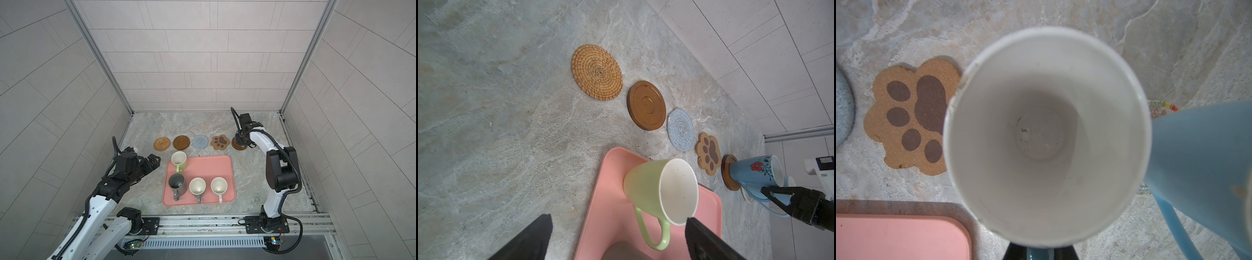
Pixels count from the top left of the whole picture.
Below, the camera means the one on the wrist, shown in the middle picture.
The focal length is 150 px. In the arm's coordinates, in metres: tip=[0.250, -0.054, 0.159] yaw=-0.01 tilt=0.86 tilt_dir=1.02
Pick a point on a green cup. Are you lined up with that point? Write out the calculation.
Green cup: at (654, 186)
Where the gripper would land if lowered vertically: (565, 196)
Offset right in the picture ≈ 0.090 m
Offset up in the picture ≈ 0.015 m
Picture right, in the arm's axes = (cos(yaw), sin(yaw)) = (cos(-0.01), sin(-0.01)) = (1.000, -0.010)
Picture up, in the arm's axes = (-sin(yaw), cos(yaw)) = (0.010, 1.000)
Move = offset right · picture right + offset up · picture up = 0.090 · (1.000, -0.010) + 0.015 · (0.010, 1.000) = (0.090, 0.014) m
New position = tip + move = (0.250, -0.054) + (0.090, 0.014) = (0.340, -0.040) m
Length of the move = √(0.090² + 0.014²) = 0.091 m
Lined up (within 0.02 m)? 0.091 ≥ 0.02, so no
